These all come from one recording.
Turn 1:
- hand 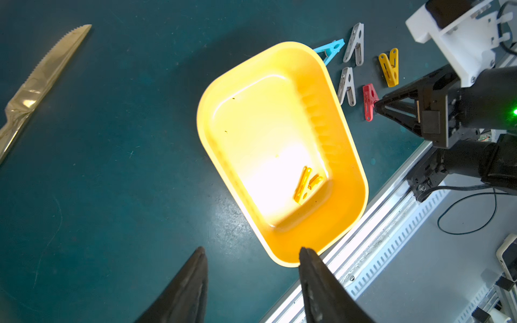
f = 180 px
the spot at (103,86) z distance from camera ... 8 inches
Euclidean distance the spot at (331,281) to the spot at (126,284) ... 12 inches
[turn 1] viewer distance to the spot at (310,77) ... 9 inches
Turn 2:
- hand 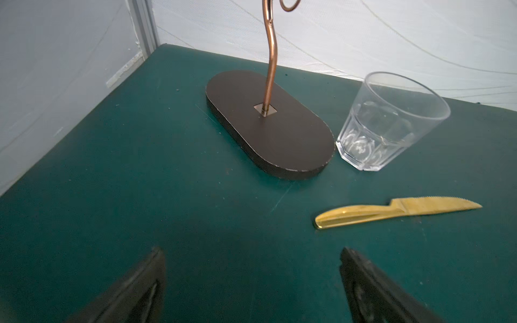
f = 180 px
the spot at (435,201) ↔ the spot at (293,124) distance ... 7 inches
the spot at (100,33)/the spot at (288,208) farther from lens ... the spot at (100,33)
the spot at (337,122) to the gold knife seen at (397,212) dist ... 6 inches
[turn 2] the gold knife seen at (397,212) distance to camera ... 8 inches
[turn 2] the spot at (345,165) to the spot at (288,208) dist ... 4 inches
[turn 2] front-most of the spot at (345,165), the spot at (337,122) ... the spot at (345,165)
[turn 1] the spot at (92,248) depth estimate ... 9 inches
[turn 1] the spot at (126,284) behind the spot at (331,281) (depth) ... 7 inches
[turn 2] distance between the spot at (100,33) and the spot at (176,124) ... 7 inches
